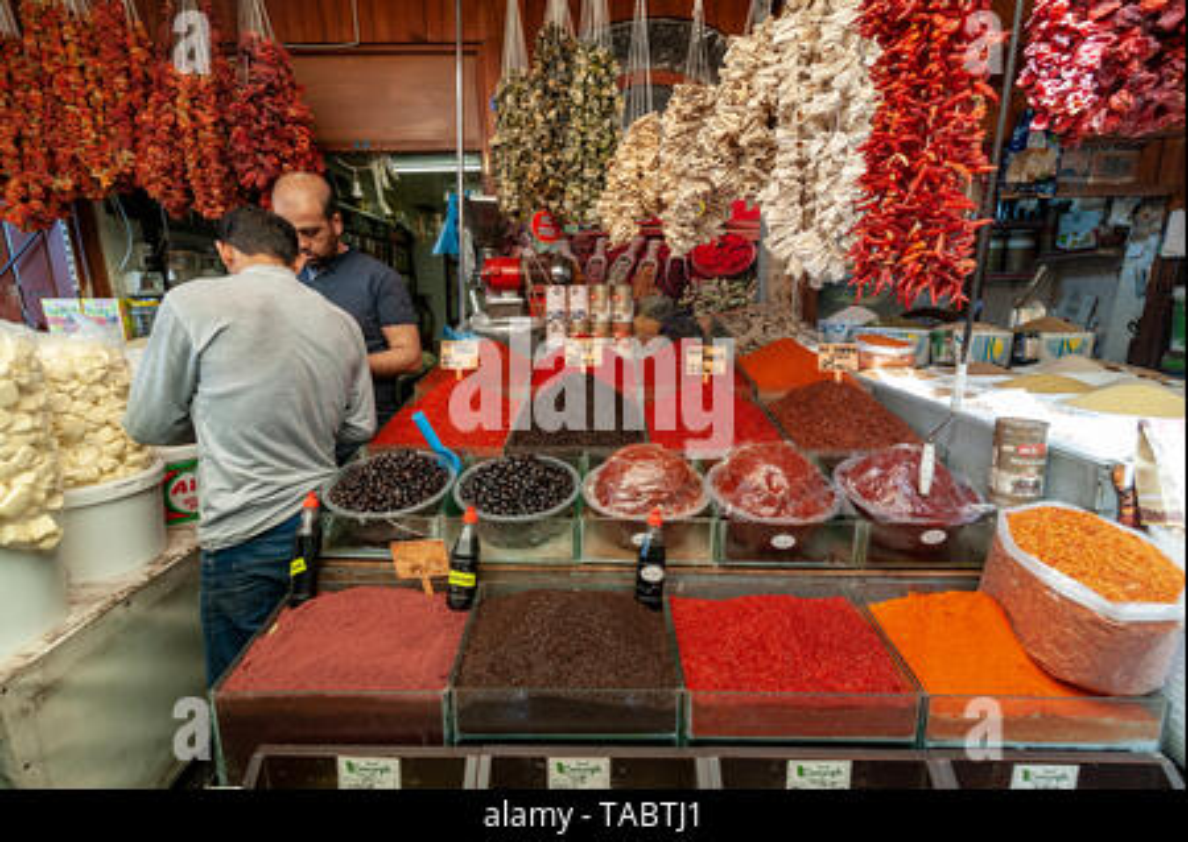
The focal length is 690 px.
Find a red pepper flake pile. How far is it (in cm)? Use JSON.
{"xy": [355, 645], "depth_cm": 103.9}
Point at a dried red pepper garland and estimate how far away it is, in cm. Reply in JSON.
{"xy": [267, 120], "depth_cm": 207.2}
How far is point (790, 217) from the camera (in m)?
1.484
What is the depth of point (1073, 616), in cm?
93.9
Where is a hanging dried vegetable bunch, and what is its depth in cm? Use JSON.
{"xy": [590, 130], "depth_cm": 191.4}
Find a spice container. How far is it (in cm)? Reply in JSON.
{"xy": [341, 674], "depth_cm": 98.2}
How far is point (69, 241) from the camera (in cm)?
253.5
